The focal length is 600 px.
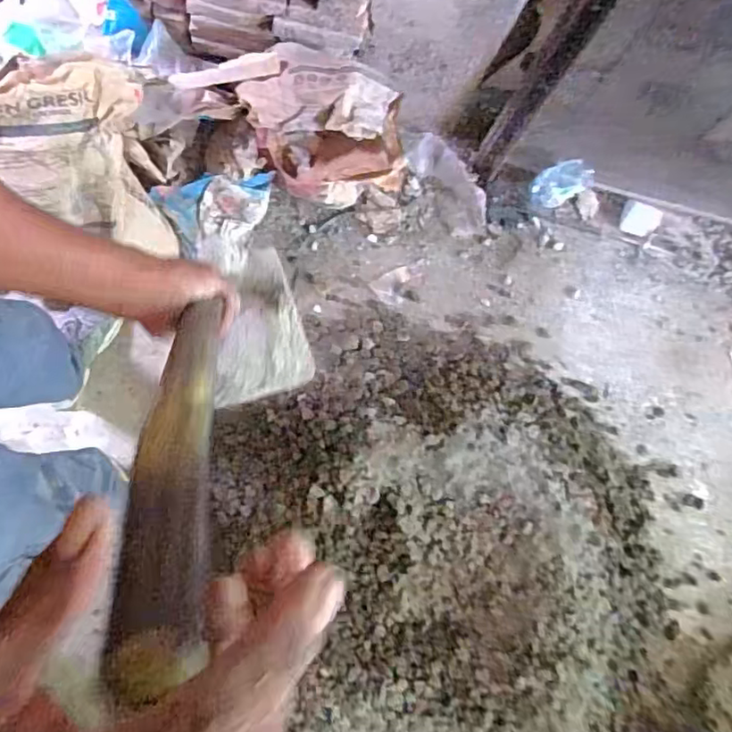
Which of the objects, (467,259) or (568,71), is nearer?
(568,71)

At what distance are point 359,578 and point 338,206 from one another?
77.6 cm

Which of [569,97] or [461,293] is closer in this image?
[569,97]

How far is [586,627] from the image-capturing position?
1.238m

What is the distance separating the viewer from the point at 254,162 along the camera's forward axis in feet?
3.889

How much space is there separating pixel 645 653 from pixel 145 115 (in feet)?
4.700

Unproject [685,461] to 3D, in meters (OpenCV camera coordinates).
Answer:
(0.655, 0.183, 1.422)

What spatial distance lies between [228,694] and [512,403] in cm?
121.1

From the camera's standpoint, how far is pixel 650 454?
141.3 centimetres

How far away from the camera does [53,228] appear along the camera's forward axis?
41.1cm

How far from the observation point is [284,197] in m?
1.332

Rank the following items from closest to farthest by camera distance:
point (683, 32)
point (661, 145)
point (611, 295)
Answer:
1. point (683, 32)
2. point (661, 145)
3. point (611, 295)

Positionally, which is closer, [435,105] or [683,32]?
[683,32]

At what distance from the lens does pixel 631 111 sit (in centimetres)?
121.8

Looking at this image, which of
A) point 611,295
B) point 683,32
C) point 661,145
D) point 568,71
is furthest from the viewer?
point 611,295

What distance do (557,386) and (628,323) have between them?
22.4cm

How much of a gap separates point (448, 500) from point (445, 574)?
0.143 metres

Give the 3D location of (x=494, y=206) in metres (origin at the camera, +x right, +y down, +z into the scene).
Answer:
(0.292, -0.380, 1.417)

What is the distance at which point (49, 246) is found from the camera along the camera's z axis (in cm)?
41.0

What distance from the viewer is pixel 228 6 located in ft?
3.445

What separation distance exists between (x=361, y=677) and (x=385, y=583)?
160 millimetres

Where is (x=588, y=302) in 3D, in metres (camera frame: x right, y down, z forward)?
(0.494, -0.158, 1.442)

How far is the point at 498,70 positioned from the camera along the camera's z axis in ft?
4.204
